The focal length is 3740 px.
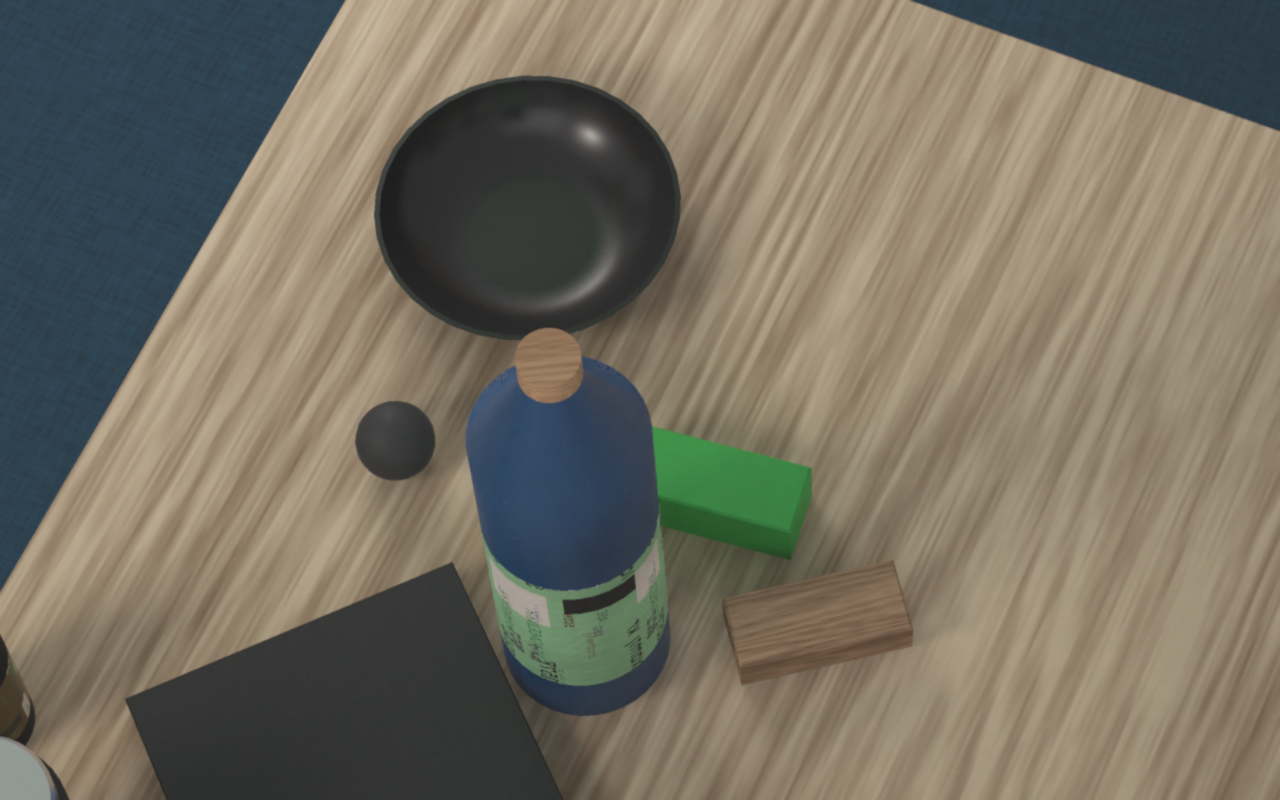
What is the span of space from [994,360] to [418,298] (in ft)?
1.03

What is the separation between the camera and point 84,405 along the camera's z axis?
110.48 inches

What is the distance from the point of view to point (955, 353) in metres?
2.03

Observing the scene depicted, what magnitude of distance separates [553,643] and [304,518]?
0.666 feet

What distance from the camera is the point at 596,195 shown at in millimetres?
2080

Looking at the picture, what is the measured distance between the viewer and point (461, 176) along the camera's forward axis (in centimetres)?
208.5

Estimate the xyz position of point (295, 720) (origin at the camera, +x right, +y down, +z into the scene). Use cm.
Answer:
(-17.7, 16.5, 192.2)

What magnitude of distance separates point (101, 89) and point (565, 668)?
1.18 metres

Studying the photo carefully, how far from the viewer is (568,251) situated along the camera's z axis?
2064mm

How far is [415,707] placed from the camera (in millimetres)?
1923

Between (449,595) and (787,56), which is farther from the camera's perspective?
(787,56)

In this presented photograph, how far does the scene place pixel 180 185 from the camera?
2.89m

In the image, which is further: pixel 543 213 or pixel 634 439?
pixel 543 213

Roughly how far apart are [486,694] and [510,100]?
35.7 cm

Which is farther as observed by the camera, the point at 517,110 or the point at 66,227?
the point at 66,227

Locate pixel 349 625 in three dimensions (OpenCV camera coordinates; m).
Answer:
(-0.151, 0.117, 1.946)

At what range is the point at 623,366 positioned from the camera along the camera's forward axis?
203.4cm

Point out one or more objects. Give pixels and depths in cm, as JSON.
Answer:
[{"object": "bowl", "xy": [527, 207], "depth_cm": 207.9}]
